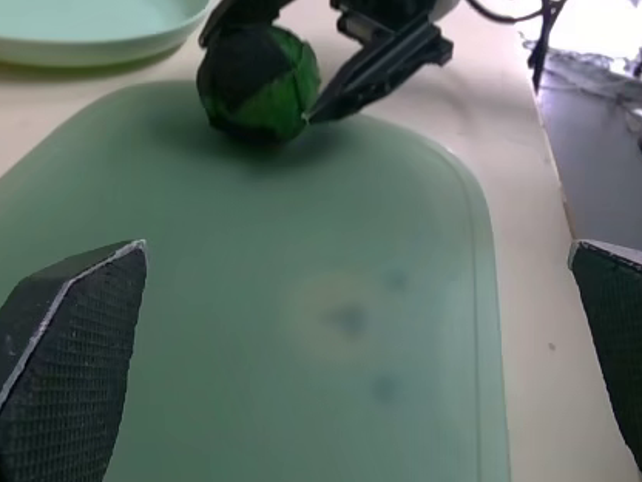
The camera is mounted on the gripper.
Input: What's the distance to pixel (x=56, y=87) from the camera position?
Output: About 318 millimeters
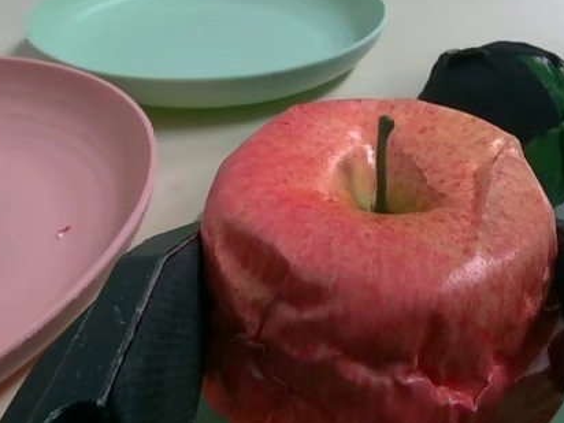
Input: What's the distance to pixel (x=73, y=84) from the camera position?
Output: About 228 millimeters
